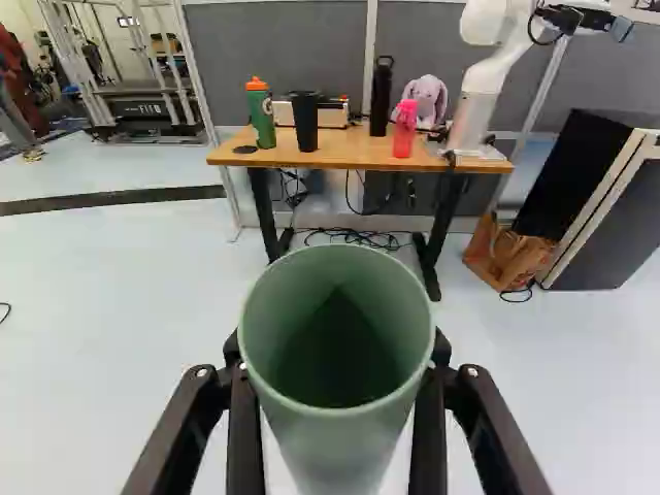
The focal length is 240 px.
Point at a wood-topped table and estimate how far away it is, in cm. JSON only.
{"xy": [347, 158], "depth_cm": 86.5}
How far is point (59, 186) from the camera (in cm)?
219.5
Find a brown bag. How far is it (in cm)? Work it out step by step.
Location: (505, 256)
Edge pixels: (492, 287), (517, 234)
Size in the image = √((517 − 492)² + (287 − 234)²) = 59 px
True size ≈ 30.3 cm
Depth = focal length × true size ÷ size in the image = 240 × 30.3 ÷ 59 = 123.3 cm
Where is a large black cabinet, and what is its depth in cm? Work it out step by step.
Location: (570, 171)
Edge pixels: (586, 111), (586, 289)
Size in the image = 289 − 111 = 178 px
True size ≈ 87.4 cm
Depth = focal length × true size ÷ size in the image = 240 × 87.4 ÷ 178 = 117.8 cm
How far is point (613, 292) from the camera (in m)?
1.29
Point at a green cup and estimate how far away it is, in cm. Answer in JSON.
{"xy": [340, 425], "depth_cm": 7.5}
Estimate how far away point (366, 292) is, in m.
0.13
